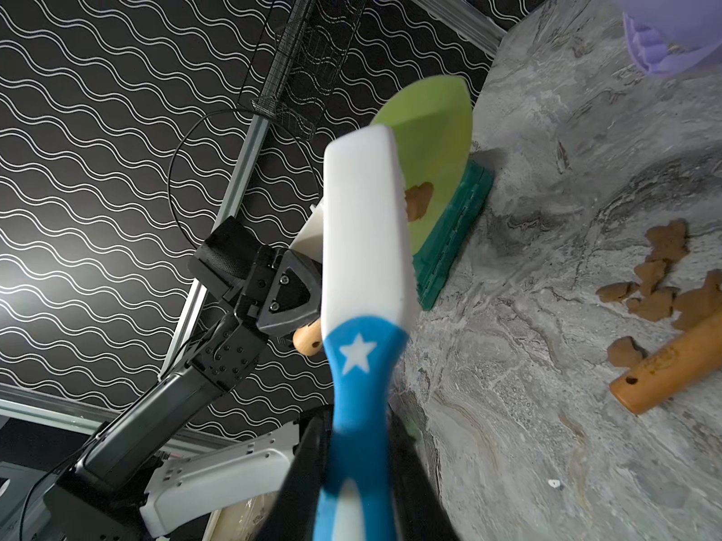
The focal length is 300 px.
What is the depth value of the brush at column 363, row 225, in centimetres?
roughly 11.4 centimetres
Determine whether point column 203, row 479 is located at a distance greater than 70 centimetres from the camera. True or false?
false
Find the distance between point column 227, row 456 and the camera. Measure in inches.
roughly 15.5 inches
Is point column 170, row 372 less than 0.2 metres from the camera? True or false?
false
